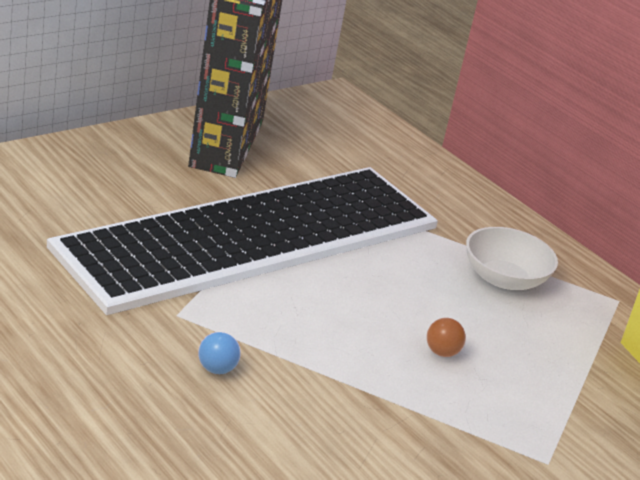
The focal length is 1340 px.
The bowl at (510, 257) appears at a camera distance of 1.52 m.
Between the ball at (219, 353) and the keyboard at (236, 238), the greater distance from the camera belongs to the keyboard.
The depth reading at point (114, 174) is 1.55 m.
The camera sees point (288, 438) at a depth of 1.21 m.
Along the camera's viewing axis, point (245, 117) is 1.55 m out.
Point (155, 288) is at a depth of 1.35 m.
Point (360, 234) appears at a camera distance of 1.50 m.
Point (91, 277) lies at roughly 1.34 m from the camera.
